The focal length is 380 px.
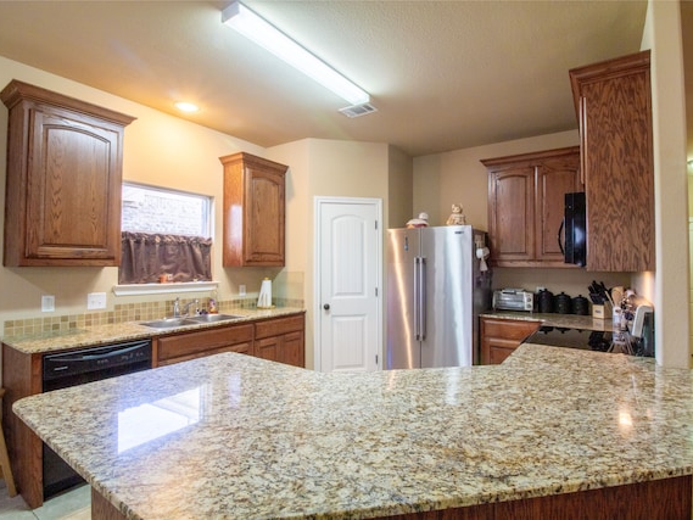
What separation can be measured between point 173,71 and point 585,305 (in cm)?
391

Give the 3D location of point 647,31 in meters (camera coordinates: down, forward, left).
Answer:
(-1.13, 1.82, -1.49)

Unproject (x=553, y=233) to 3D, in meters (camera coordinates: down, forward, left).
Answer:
(-0.25, 3.39, -1.89)

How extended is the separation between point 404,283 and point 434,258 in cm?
39

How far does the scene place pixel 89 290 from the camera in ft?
9.19

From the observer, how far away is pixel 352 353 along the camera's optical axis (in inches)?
154

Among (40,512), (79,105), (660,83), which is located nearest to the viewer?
(660,83)

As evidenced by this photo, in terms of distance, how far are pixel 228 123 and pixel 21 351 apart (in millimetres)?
2368

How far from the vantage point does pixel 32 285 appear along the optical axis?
253 centimetres

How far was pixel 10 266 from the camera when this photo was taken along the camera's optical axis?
7.90ft

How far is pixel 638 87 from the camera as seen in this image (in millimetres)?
1737

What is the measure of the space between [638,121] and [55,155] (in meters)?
3.25

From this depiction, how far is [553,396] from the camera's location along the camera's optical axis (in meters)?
1.22

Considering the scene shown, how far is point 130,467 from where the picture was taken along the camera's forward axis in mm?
814

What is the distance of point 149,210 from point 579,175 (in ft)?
12.3

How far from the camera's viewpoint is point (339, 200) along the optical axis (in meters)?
3.93

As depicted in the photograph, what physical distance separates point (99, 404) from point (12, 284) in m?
1.89

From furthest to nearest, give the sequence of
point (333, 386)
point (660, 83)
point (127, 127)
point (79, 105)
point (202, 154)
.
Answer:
point (202, 154)
point (127, 127)
point (79, 105)
point (660, 83)
point (333, 386)

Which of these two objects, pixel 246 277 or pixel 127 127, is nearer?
pixel 127 127

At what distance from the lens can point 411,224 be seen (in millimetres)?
3807

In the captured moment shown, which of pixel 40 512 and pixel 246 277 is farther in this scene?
pixel 246 277

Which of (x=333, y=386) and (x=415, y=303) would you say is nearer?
(x=333, y=386)

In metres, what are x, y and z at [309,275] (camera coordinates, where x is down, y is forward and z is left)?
(0.16, 3.85, 0.37)
